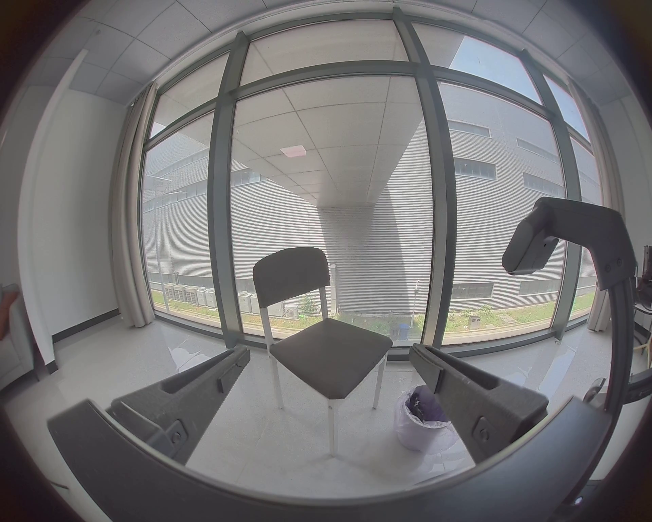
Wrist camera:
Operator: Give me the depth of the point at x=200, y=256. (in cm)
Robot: roughly 128.9 centimetres
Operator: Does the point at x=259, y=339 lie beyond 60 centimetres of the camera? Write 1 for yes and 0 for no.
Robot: 1
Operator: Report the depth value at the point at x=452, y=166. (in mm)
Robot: roughly 756 millimetres
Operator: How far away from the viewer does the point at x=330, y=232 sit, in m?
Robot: roughly 1.093 metres
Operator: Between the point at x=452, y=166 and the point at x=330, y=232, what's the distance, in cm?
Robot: roughly 81.2 centimetres
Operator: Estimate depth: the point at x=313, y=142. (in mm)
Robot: roughly 969 millimetres
